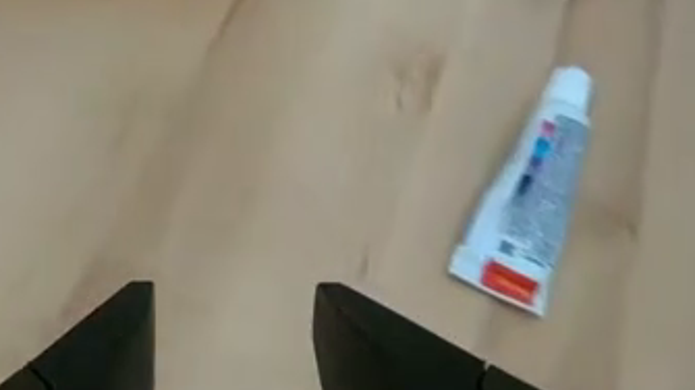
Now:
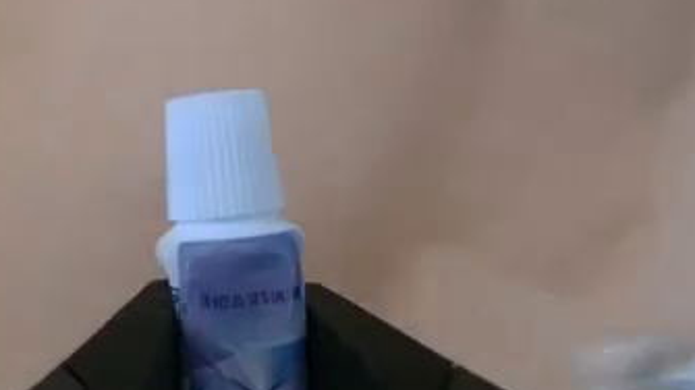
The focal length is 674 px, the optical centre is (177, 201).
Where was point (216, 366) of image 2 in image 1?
out of view
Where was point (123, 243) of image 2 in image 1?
out of view
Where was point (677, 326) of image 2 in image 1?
out of view
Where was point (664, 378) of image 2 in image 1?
out of view
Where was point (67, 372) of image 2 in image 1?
on the gripper
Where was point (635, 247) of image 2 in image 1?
out of view
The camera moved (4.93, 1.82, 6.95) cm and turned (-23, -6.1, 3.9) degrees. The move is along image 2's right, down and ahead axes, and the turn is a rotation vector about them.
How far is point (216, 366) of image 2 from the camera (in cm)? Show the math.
Match in image 1: out of view, so can't triangulate
Estimated depth ≈ 8.9 cm
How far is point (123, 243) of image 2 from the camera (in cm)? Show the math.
Match in image 1: out of view, so can't triangulate
Estimated depth ≈ 14.9 cm
